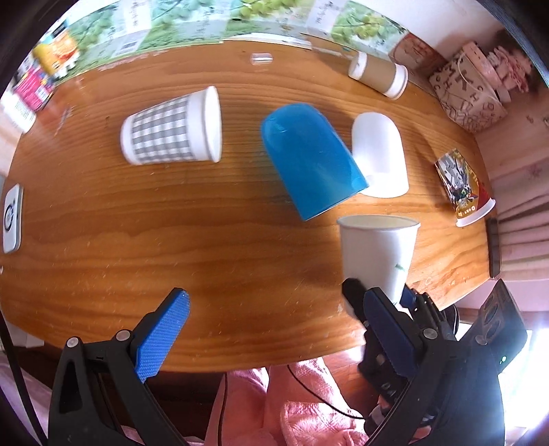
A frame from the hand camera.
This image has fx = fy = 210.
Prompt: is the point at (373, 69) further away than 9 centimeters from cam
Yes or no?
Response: Yes.

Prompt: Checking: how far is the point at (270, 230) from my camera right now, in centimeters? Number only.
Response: 20.4

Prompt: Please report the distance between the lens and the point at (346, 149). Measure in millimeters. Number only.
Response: 174

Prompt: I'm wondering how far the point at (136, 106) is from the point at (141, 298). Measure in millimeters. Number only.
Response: 230

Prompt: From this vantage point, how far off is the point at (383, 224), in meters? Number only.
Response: 0.142

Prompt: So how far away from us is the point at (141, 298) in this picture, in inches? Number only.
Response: 6.6

